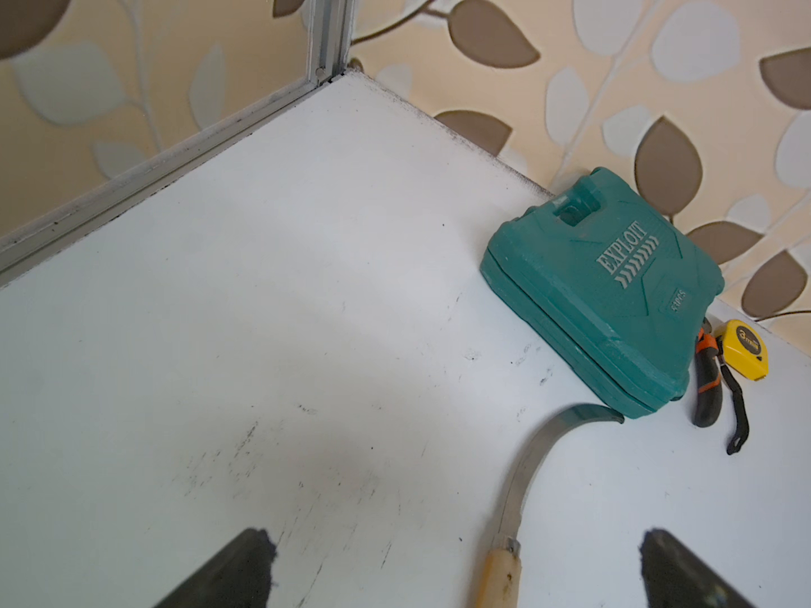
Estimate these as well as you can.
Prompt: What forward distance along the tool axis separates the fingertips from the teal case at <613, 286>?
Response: 24.5 cm

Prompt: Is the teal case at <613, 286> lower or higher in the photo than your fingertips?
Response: higher

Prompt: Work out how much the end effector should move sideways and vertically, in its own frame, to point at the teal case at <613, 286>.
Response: 13.5 cm to the right, 2.3 cm down

